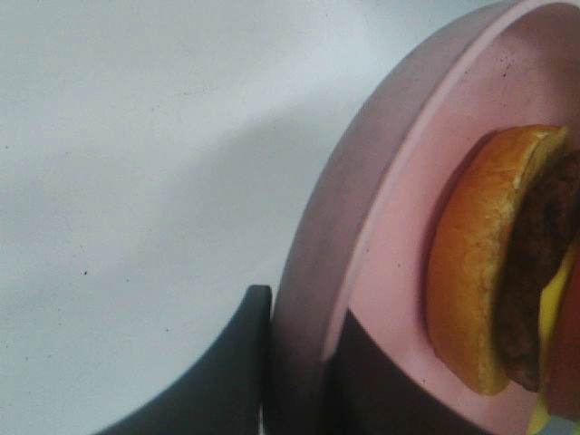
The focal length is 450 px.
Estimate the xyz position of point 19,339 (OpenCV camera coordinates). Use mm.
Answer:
(-131, 67, 221)

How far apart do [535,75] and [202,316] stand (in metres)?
0.226

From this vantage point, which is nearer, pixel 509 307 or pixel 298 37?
pixel 509 307

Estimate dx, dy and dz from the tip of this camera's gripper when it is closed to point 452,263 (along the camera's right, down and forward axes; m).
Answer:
(0.052, -0.012, 0.025)

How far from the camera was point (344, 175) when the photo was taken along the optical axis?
0.297 ft

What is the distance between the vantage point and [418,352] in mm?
156

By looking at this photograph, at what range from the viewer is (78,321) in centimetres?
23.8

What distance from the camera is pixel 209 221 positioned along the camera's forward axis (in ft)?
0.929

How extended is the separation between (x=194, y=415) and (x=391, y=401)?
0.096 feet

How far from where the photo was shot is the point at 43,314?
22.7cm

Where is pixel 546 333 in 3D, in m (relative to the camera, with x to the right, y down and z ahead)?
(0.071, 0.037, 0.128)

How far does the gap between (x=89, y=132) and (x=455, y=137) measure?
0.175 metres

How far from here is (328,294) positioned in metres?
0.082

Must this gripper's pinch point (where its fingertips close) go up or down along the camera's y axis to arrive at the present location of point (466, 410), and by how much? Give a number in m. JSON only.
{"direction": "down", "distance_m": 0.045}

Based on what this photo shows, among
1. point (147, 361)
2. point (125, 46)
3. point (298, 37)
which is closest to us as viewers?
point (125, 46)

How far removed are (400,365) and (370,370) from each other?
0.078 meters

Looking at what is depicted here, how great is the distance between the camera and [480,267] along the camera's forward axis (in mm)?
138

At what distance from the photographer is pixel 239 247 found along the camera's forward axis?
0.302 m

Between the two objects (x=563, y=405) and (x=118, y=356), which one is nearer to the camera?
(x=563, y=405)

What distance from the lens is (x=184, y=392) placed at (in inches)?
2.75

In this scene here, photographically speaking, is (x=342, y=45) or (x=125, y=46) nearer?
(x=125, y=46)

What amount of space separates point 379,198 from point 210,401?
4.3cm

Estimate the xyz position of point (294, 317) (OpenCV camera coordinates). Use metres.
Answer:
(0.001, 0.022, 0.088)

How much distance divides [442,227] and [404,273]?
0.069ft

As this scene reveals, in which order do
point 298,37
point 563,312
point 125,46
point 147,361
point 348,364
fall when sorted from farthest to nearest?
point 298,37 > point 147,361 > point 125,46 > point 563,312 > point 348,364

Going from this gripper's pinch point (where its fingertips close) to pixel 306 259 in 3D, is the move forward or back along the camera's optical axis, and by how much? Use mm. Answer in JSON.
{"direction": "back", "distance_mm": 31}

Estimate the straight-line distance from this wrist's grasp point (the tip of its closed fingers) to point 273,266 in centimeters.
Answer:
20.4
